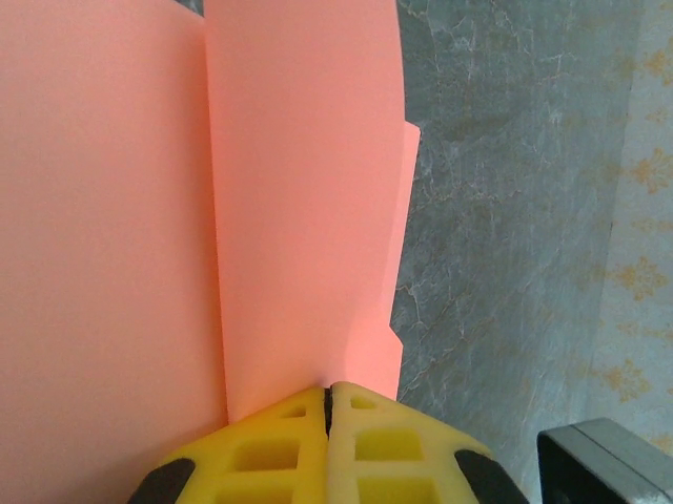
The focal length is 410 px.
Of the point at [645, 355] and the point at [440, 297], the point at [645, 355] is higher.
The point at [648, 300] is 2 inches above the table.
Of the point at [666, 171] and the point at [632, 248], the point at [632, 248] is lower.
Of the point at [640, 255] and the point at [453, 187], the point at [640, 255] is higher.
